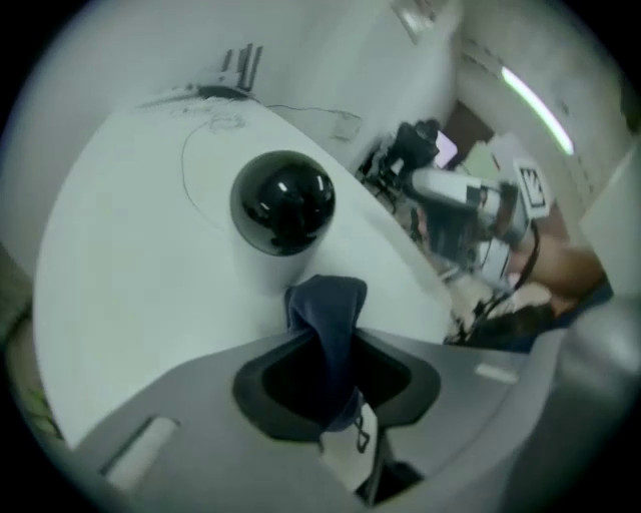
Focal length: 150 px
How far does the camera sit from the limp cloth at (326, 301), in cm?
10.5 cm.
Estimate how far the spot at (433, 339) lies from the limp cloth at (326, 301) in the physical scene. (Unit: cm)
22.9 cm.
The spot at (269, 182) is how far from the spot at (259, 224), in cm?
2.1 cm.
